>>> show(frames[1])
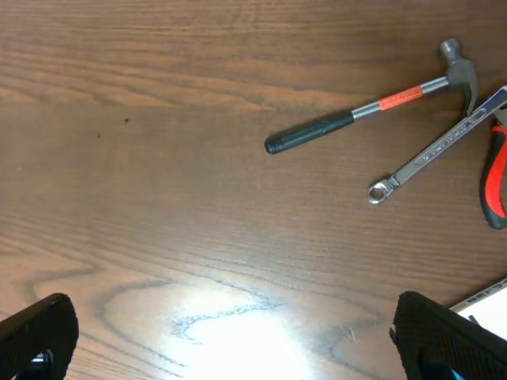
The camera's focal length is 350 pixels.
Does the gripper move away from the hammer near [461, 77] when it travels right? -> No.
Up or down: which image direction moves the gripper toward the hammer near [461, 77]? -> Up.
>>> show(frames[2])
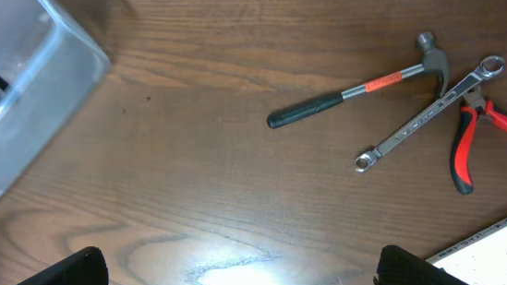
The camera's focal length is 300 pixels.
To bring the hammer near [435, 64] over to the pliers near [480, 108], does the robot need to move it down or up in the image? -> Down.
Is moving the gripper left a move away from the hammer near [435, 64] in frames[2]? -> Yes.
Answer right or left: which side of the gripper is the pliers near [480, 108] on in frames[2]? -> Right.
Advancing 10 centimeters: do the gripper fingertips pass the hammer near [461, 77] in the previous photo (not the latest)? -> No.
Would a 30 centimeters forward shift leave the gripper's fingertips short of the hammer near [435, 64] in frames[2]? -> No.
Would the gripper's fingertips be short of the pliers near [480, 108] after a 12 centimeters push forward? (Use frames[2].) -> Yes.
